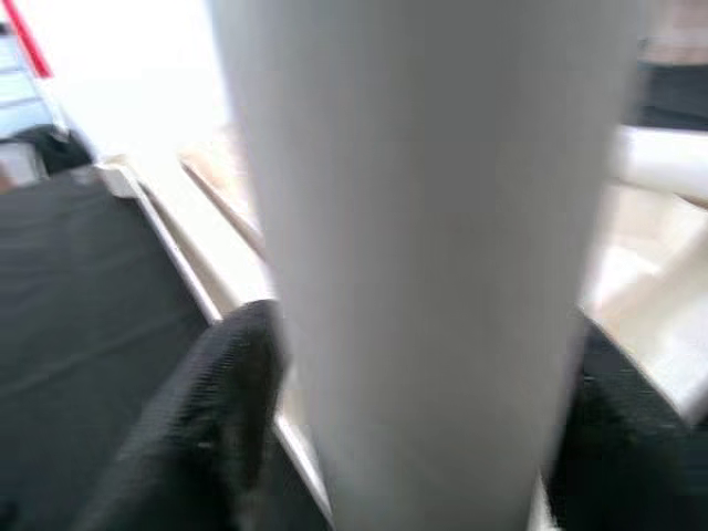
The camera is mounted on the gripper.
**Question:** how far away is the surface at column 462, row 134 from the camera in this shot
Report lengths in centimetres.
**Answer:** About 4.3 centimetres

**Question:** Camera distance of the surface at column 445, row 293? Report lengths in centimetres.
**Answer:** About 5.1 centimetres

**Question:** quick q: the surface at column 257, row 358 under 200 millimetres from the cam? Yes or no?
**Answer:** Yes

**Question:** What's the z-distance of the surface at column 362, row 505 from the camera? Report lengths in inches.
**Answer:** About 2.5 inches

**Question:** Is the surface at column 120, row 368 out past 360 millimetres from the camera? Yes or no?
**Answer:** No

